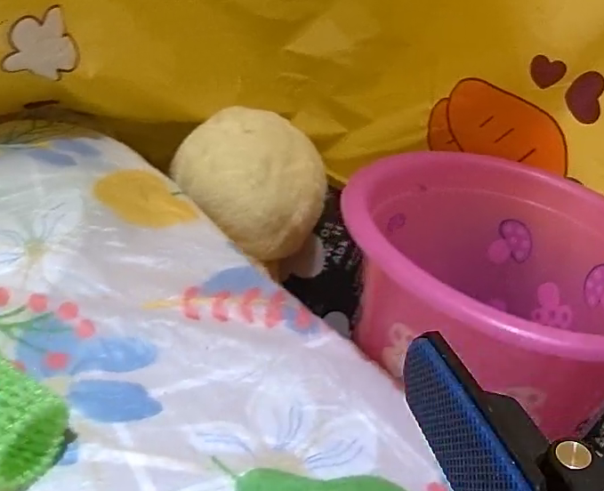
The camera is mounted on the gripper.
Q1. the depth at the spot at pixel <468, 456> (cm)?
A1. That's 8.9cm.

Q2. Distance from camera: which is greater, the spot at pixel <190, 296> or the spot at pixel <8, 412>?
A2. The spot at pixel <190, 296>, by depth.

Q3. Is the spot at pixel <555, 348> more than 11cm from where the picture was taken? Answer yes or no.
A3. Yes

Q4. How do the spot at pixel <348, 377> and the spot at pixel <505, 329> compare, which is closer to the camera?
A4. Pretty sure it's the spot at pixel <505, 329>.

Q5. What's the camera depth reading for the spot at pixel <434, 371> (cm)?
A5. I'd say 10.3cm.

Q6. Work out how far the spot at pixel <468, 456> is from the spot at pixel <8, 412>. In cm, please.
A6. It's about 16.8cm.

